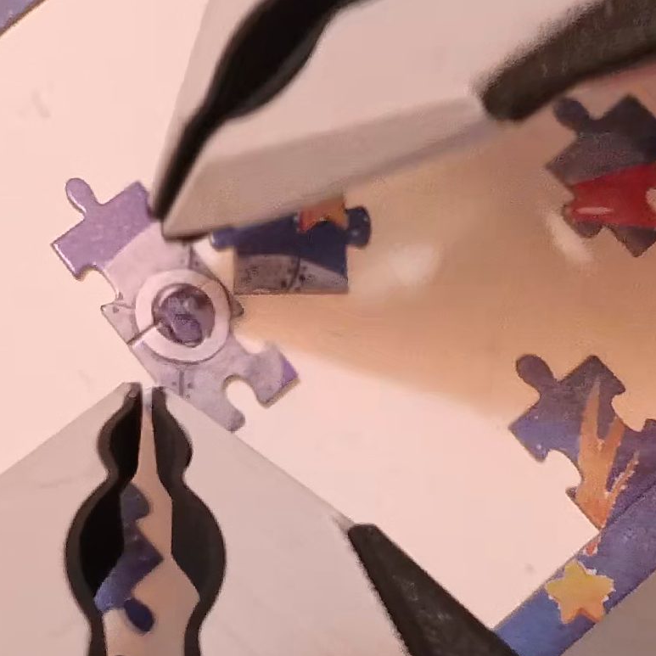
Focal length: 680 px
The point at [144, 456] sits 151 millimeters from the camera.
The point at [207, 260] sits 170 millimeters from the camera.
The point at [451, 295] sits 181 millimeters from the camera.
